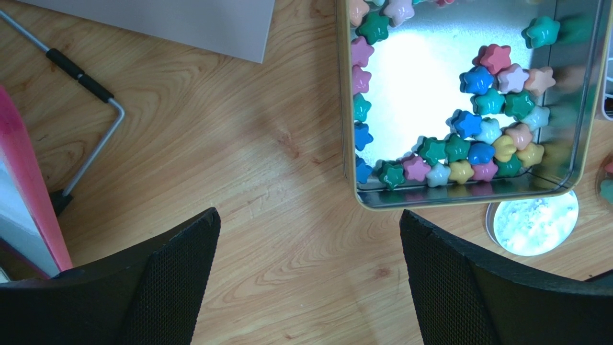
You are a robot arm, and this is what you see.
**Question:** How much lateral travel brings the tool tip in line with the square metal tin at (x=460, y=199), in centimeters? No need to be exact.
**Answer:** It comes to 12 cm right.

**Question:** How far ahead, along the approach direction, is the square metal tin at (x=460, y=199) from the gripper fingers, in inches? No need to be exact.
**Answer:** The square metal tin at (x=460, y=199): 3 in.

